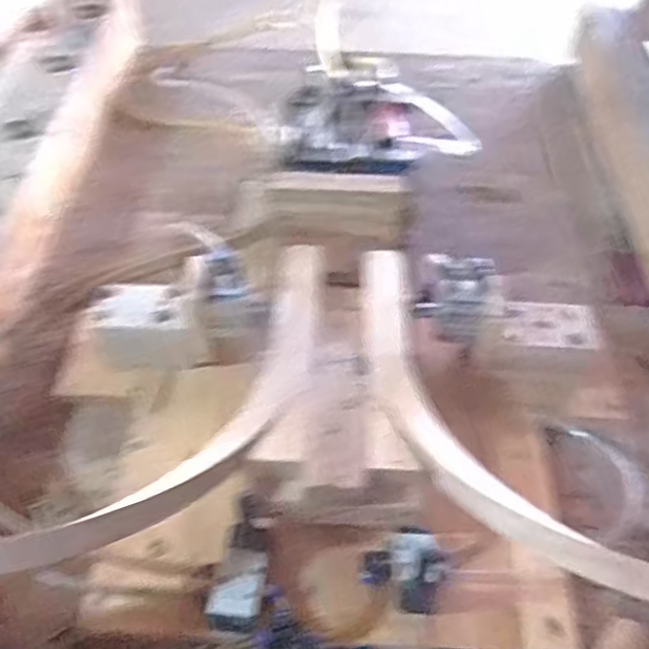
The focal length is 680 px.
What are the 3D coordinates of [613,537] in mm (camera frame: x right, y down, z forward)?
(293, 215, 668)

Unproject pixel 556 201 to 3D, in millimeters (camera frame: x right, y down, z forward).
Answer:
(365, -185, 1147)

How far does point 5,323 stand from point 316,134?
50.6cm

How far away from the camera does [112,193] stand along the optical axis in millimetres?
1097

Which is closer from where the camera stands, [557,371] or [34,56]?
[557,371]

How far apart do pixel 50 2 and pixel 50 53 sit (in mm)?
193

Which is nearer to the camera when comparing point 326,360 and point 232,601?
point 232,601

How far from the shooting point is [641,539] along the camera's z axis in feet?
2.194

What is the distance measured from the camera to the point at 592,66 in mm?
1367

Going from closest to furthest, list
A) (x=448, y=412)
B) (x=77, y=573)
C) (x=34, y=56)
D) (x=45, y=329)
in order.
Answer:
(x=77, y=573), (x=448, y=412), (x=45, y=329), (x=34, y=56)

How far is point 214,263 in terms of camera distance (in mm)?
780

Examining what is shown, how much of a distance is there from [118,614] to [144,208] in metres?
0.678

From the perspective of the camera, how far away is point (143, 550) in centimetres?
63.2

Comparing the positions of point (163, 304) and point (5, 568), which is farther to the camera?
point (163, 304)

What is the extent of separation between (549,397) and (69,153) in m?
0.776

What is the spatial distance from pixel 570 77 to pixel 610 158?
12.83 inches

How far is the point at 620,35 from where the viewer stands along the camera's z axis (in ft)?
4.442

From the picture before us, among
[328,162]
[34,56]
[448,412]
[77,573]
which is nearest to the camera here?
[77,573]

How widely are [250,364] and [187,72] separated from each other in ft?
2.740

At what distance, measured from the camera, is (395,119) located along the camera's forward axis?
108.2cm

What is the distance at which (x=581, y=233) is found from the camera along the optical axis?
1081 millimetres

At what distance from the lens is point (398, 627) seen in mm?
594

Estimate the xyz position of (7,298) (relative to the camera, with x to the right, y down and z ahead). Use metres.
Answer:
(-0.402, -0.029, 0.881)
